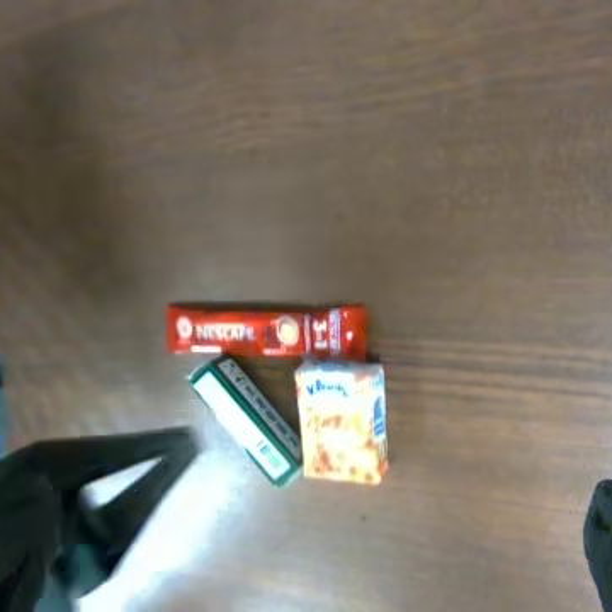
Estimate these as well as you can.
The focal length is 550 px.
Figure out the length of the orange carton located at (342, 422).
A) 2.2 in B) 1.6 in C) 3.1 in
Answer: C)
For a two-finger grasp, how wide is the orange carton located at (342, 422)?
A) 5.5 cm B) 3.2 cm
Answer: A)
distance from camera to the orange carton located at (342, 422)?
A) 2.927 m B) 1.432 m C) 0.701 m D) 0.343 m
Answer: D)
